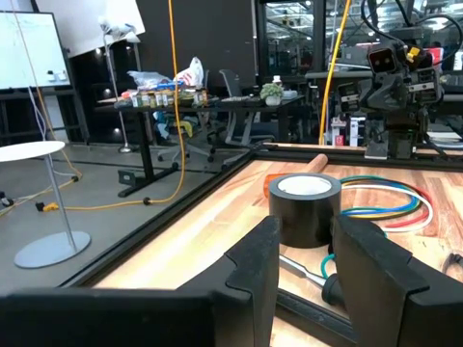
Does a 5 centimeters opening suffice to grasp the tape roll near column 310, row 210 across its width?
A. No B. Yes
A.
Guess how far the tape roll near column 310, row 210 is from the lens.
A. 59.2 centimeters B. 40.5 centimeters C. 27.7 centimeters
B.
